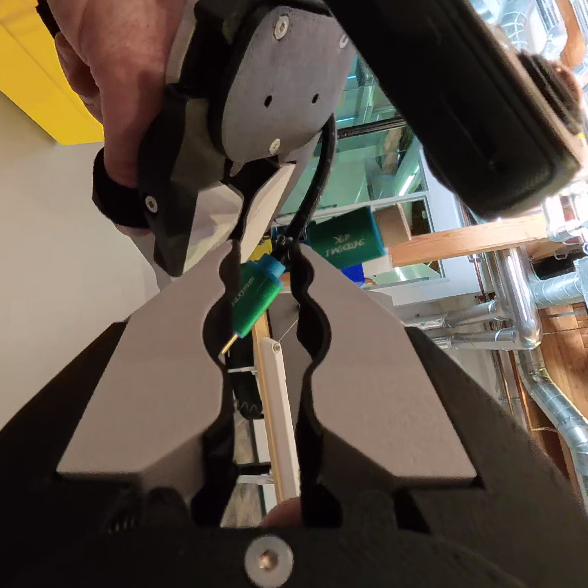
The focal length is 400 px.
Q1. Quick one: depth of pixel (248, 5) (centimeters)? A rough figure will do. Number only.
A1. 10

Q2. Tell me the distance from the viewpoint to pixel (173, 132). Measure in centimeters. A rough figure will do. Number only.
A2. 11

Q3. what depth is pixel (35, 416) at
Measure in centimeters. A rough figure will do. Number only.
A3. 7

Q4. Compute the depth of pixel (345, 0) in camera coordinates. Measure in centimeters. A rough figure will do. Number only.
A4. 10

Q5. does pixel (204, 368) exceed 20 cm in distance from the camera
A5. No

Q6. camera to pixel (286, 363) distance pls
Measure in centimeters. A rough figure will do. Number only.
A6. 54

